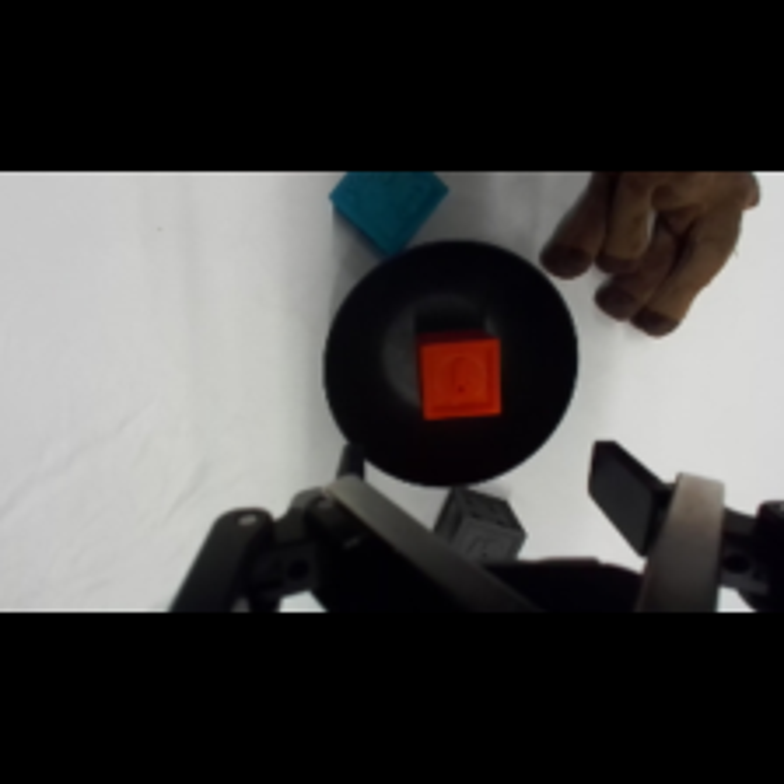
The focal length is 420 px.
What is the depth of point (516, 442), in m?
0.321
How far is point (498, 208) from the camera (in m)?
0.326
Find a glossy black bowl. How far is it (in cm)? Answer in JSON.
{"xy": [358, 390], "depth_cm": 33.2}
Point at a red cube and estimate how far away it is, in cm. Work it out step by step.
Pixel: (460, 379)
Opposite edges: (458, 336), (462, 416)
Span in the image = √((462 − 458)² + (416 − 336)²) = 80 px
Actual span ≈ 5.9 cm
Distance from the camera = focal length × actual span / span in the image = 420 × 5.9 / 80 = 31.0 cm
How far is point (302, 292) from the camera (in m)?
0.333
